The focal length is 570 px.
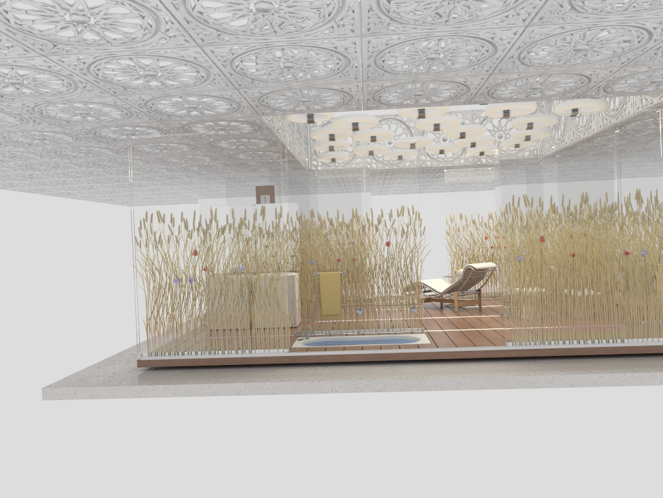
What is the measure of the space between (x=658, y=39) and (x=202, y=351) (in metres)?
5.47

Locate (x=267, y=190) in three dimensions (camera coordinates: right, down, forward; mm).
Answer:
(-740, -672, 6663)

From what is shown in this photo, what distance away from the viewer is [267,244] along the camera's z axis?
21.9ft

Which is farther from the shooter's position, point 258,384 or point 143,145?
point 143,145

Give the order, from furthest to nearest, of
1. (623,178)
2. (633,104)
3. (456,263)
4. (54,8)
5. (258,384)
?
(456,263) > (633,104) > (623,178) > (258,384) > (54,8)

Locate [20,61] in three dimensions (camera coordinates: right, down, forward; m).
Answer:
(-2.43, -1.47, 4.49)

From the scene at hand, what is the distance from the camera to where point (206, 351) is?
265 inches

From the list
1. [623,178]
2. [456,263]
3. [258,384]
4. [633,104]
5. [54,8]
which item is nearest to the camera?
[54,8]

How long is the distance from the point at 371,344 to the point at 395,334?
97cm

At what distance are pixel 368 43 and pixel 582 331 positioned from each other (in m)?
4.13

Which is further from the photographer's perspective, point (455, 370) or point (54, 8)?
point (455, 370)

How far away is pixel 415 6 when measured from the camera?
3742 mm

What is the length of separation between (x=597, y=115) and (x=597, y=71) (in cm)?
108

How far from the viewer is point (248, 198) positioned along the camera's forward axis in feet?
21.9

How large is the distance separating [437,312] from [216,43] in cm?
662

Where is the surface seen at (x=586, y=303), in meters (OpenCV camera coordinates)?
(2.87, 0.62, 6.47)

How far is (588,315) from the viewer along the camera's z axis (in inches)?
255

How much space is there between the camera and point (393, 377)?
19.7 ft

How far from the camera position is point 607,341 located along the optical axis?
6463 mm

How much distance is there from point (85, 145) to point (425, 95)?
5.01 meters

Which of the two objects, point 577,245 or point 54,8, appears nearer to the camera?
point 54,8

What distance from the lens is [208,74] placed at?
5037 mm

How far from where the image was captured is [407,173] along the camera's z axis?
7.80m
